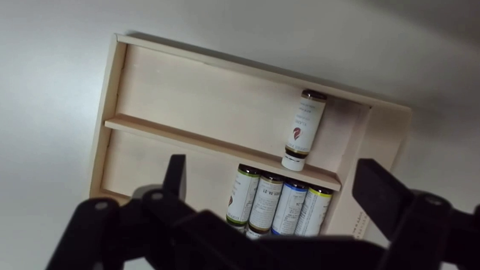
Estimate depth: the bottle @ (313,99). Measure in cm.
It's roughly 29.4 cm from the lens.
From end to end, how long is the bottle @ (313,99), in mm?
I'd put the bottle @ (313,99) at 80 mm.
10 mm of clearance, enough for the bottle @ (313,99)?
no
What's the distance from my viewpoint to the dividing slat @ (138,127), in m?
It's about 0.324 m away.
